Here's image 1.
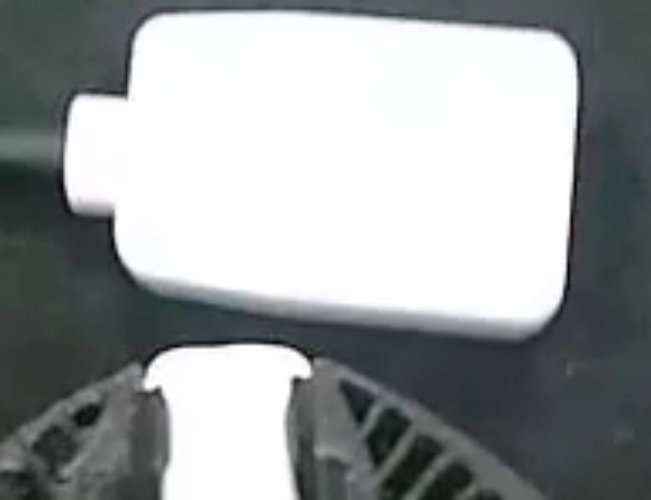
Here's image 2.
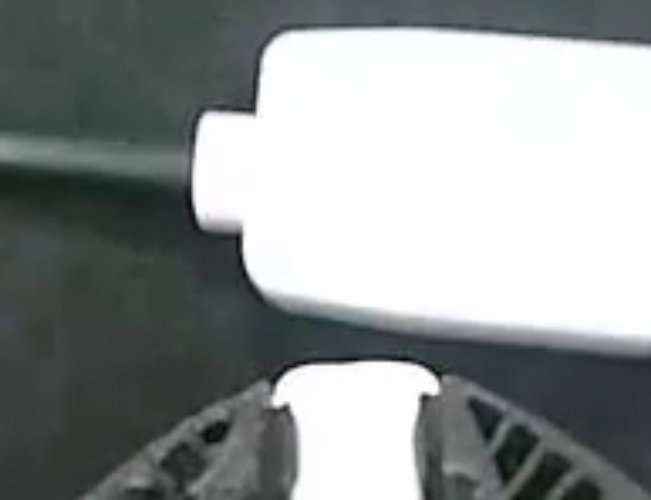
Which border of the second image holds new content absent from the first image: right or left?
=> left
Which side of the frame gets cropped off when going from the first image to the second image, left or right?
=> right
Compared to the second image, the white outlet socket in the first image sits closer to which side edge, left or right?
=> left
